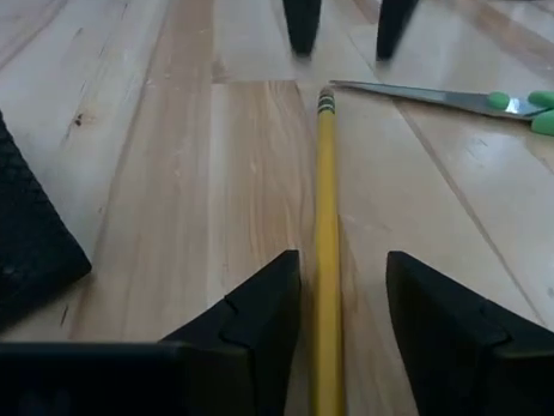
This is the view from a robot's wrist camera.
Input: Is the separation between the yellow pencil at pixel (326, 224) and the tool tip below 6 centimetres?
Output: yes
